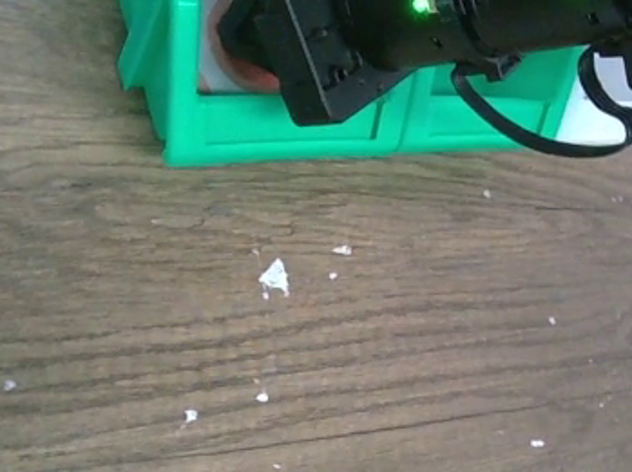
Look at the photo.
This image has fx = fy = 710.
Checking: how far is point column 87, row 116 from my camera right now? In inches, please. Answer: Approximately 13.0 inches
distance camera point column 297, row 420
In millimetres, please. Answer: Approximately 311 millimetres
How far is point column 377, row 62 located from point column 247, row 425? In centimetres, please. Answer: Approximately 15.8 centimetres
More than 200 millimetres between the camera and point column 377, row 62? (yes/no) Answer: Yes
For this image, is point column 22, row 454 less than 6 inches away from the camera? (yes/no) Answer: No
